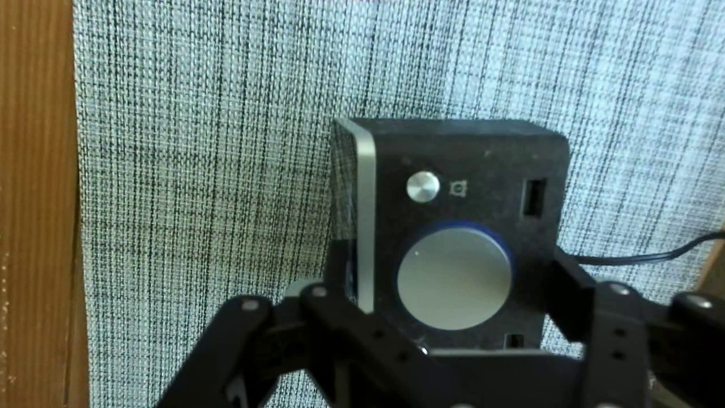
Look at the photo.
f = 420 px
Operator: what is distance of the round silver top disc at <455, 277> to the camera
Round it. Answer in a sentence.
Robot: Looking through the camera, the round silver top disc at <455, 277> is about 6 inches away.
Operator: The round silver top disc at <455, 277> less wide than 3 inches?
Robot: Yes
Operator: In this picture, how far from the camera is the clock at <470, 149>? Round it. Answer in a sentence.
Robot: The camera sees the clock at <470, 149> at a depth of 5 inches.
